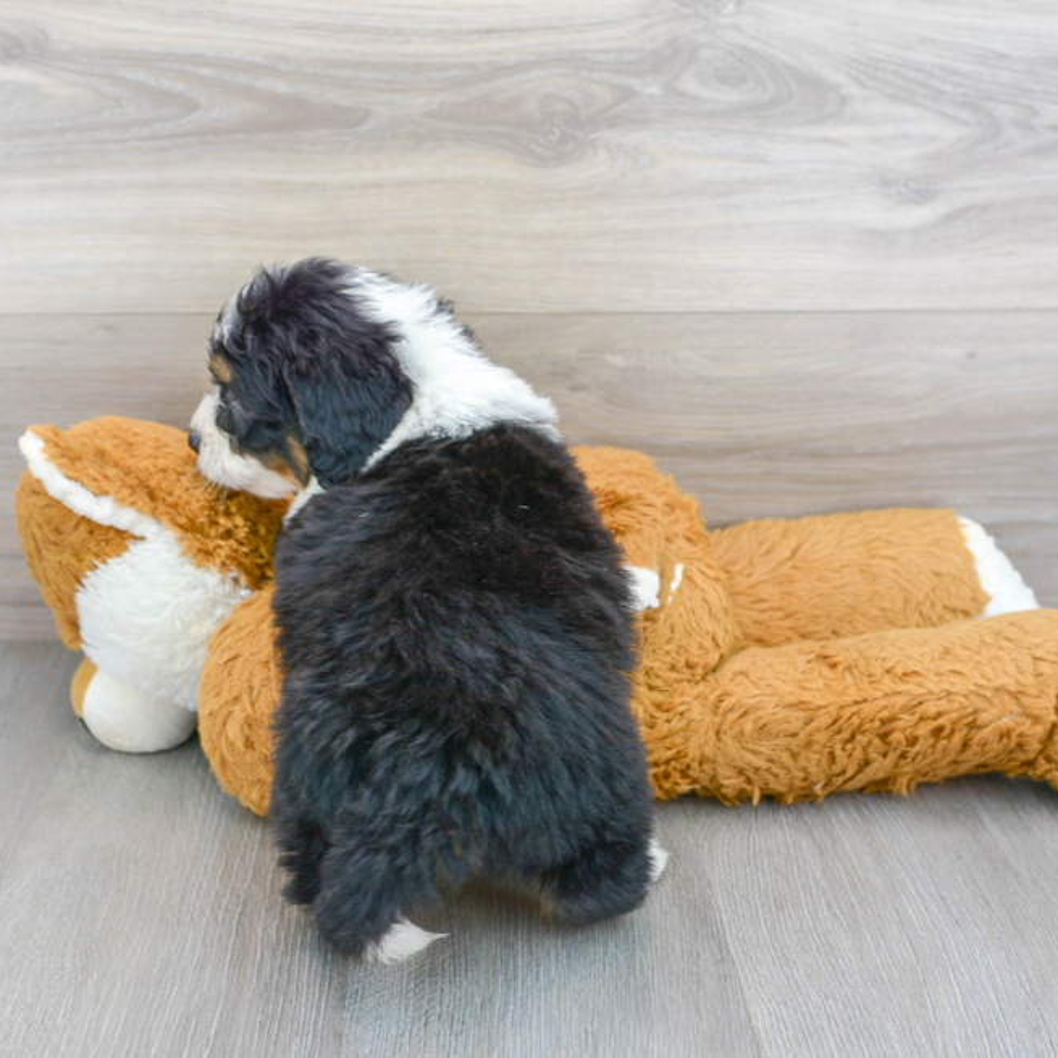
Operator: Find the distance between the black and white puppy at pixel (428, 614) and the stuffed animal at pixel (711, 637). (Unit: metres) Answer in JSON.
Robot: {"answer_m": 0.212}
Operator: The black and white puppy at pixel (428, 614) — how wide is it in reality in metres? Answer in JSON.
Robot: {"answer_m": 0.164}
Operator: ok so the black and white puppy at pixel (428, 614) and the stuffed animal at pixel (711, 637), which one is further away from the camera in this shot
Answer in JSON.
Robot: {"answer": "stuffed animal"}
